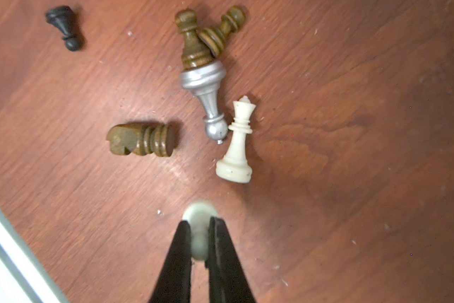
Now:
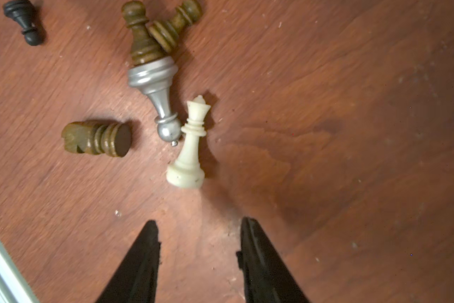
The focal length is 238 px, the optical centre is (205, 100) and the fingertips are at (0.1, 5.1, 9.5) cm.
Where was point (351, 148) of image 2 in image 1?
[381, 140]
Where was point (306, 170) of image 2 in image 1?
[343, 161]
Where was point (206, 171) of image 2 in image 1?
[252, 166]
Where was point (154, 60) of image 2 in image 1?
[207, 64]
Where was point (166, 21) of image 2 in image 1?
[216, 27]
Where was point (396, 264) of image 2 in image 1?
[422, 241]
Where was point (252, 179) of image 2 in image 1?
[293, 171]
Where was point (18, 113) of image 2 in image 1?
[53, 118]
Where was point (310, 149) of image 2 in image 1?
[345, 142]
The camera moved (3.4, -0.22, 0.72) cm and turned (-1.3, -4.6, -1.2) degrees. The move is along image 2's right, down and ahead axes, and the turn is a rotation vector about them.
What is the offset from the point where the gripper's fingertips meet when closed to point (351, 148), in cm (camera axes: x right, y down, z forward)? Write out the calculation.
Same point in image 1: (381, 140)
Lens distortion: small
Corrected for the turn = (381, 140) rotated by (1.3, 4.6, 1.2) degrees = (411, 141)
Disparity in x = 411 − 351 = 60 px
Pixels from centre = 411 − 205 = 206 px
Depth = (focal length × move right − pixels from centre × move ahead) / disparity = (238 × 3.4 − 206 × 0.72) / 60 = (809.2 − 148.32) / 60 = 660.88 / 60 = 11.0 cm
Right of the camera = (x − centre x) × depth / focal length = (351 − 205) × 11.0 / 238 = 6.7 cm
Down from the camera = (y − centre y) × depth / focal length = (148 − 100) × 11.0 / 238 = 2.2 cm
From the fingertips = (right, down, depth) − fingertips = (6.7, 2.2, 11.0) − (0.1, 5.1, 9.5) = (6.6, -2.9, 1.5) cm
Between the fingers? no
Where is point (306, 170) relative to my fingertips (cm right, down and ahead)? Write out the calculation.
Same point in image 1: (343, 161)
Lens distortion: small
Corrected for the turn = (343, 161) rotated by (1.3, 4.6, 1.2) degrees = (368, 161)
Disparity in x = 368 − 306 = 62 px
Pixels from centre = 368 − 205 = 163 px
Depth = (focal length × move right − pixels from centre × move ahead) / disparity = (238 × 3.4 − 163 × 0.72) / 62 = (809.2 − 117.36) / 62 = 691.84 / 62 = 11.2 cm
Right of the camera ≈ 4.8 cm
Down from the camera ≈ 3.0 cm
From the fingertips = (right, down, depth) − fingertips = (4.8, 3.0, 11.2) − (0.1, 5.1, 9.5) = (4.7, -2.1, 1.7) cm
Between the fingers? no
